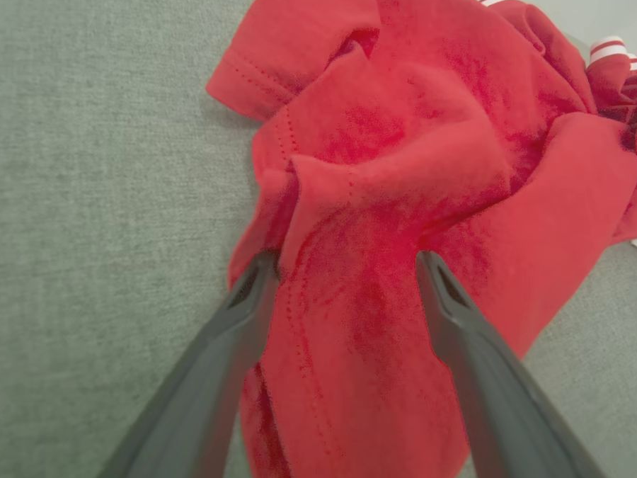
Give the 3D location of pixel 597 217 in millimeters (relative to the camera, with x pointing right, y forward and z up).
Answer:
(144, 166, 11)

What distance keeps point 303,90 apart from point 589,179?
156 mm

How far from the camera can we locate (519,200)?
0.485 ft

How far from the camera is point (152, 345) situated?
0.10 m

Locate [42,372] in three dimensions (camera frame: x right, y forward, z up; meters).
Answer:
(-0.068, 0.084, -0.033)

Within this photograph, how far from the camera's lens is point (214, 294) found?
0.11 metres

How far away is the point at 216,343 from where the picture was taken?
7.3 centimetres

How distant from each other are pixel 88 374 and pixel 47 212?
0.160 ft

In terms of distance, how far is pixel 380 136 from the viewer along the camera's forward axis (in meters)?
0.14

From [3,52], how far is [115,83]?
3.7 cm

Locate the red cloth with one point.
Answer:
[420, 137]

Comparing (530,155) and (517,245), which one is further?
(530,155)

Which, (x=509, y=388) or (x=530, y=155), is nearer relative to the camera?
(x=509, y=388)

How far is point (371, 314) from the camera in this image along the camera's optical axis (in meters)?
0.12

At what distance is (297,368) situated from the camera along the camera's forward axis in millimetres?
105

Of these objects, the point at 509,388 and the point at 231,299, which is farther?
the point at 231,299

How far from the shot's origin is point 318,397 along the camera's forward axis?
4.07 inches
